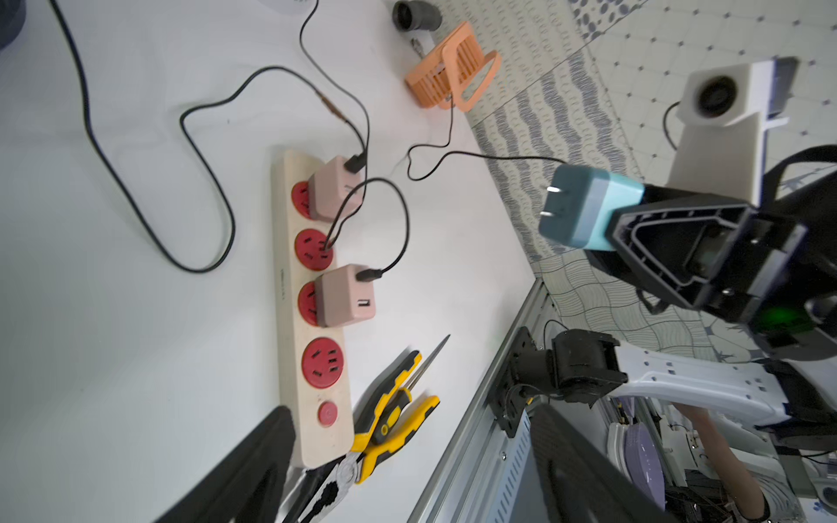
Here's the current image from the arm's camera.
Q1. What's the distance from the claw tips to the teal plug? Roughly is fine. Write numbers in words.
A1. Fourteen centimetres

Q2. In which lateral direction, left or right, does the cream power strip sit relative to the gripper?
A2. Left

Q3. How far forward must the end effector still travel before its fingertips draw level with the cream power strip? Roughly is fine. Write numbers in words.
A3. Twelve centimetres

